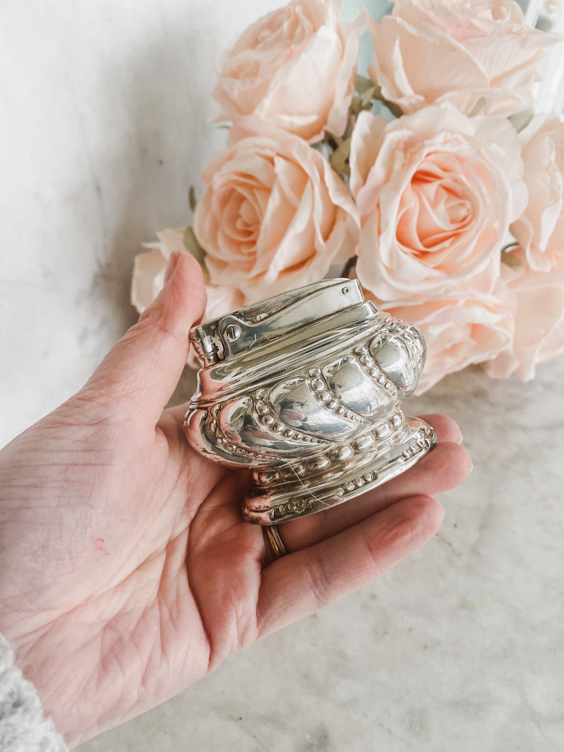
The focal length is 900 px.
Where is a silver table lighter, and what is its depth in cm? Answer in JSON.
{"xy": [307, 399], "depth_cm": 30.6}
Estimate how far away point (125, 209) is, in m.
0.403
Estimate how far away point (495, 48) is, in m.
0.346
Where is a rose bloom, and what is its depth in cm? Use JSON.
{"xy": [433, 200], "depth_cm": 34.9}
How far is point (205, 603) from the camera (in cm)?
33.7
